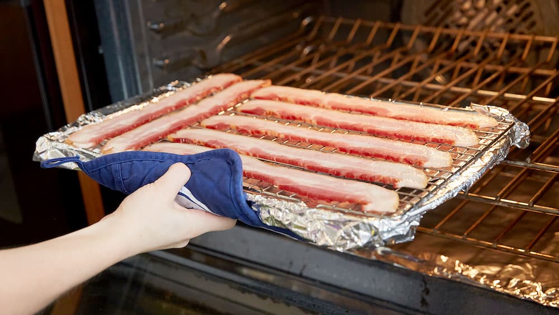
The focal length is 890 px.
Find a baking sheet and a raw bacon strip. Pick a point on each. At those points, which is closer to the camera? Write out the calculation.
Baking sheet: at (335, 216), depth ≈ 75.8 cm
Raw bacon strip: at (308, 158), depth ≈ 86.0 cm
Comparison: 75.8 < 86.0
Closer: baking sheet
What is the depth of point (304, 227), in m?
0.767
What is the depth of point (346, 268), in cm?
93.9
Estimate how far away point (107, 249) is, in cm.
75.2
